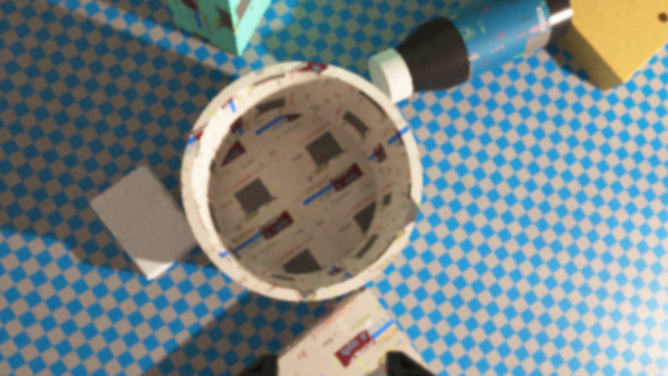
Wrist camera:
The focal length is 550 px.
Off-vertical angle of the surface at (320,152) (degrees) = 90
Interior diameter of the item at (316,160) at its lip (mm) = 103
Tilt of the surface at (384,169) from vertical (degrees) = 3
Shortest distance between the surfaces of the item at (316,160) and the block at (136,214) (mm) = 7
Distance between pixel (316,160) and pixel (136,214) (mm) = 108
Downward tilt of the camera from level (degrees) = 81
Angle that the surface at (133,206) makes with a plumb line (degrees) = 90
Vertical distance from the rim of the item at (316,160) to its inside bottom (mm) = 74
